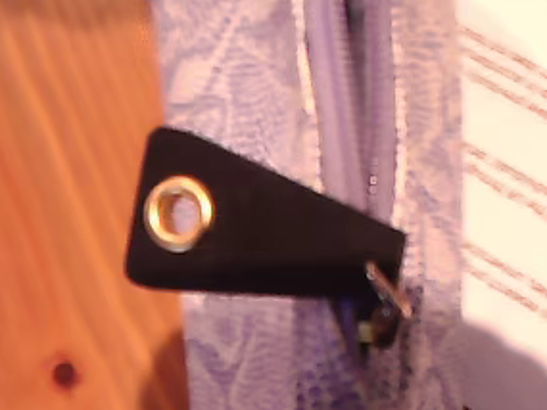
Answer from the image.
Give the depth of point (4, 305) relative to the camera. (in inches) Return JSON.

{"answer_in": 8.7}

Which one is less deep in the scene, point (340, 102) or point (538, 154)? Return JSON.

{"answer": "point (340, 102)"}

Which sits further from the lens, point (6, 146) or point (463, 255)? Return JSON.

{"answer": "point (6, 146)"}

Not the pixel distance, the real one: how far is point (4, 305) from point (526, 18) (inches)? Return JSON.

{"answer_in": 5.9}

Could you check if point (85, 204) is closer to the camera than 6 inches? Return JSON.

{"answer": false}

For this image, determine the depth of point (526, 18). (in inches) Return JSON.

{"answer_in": 8.7}

